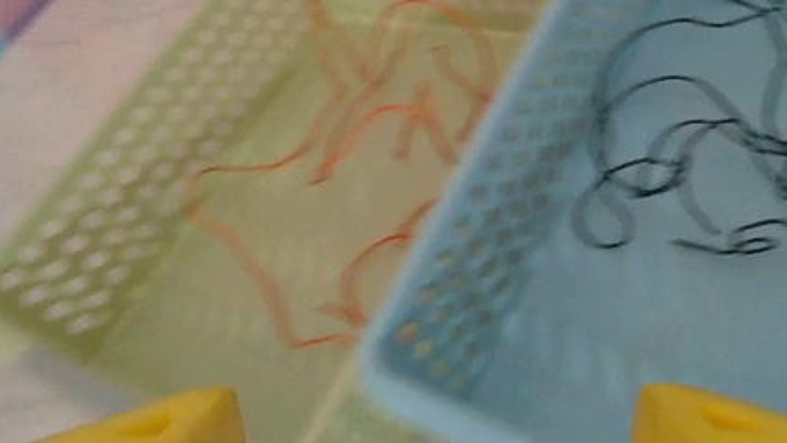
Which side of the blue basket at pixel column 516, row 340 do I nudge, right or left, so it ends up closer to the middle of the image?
right
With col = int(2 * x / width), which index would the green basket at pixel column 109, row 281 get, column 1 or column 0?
column 0
